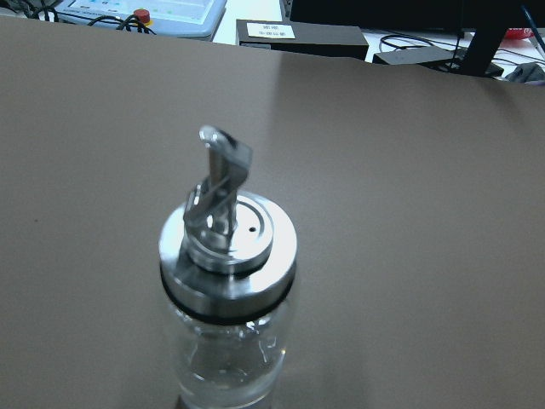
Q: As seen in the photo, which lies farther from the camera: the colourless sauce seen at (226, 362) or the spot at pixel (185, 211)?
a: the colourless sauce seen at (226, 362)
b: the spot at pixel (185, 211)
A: a
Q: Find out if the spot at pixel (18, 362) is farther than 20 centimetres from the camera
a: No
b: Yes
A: b
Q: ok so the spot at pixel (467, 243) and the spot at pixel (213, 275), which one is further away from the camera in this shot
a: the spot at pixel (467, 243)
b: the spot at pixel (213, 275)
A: a
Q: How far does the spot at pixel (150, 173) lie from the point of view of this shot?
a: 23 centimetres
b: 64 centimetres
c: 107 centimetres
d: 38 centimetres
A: d
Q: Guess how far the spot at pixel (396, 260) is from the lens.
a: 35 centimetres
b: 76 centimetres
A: a
